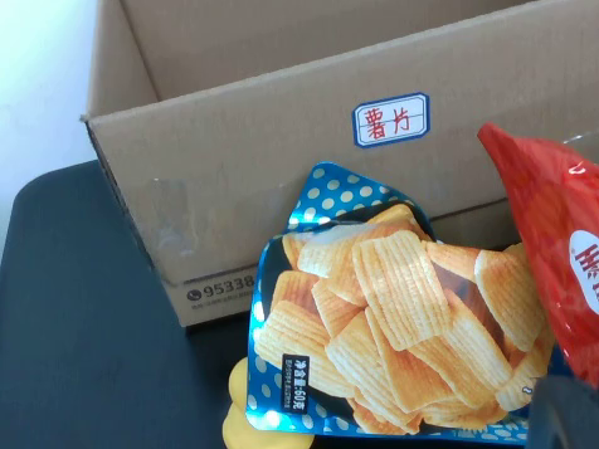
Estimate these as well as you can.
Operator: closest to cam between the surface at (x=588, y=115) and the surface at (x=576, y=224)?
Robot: the surface at (x=576, y=224)
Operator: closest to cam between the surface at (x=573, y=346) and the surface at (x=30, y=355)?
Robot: the surface at (x=573, y=346)
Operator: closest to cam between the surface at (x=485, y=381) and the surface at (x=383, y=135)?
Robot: the surface at (x=485, y=381)
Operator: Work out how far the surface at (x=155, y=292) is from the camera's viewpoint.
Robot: 461 mm
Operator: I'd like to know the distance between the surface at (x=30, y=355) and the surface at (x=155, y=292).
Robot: 80 mm
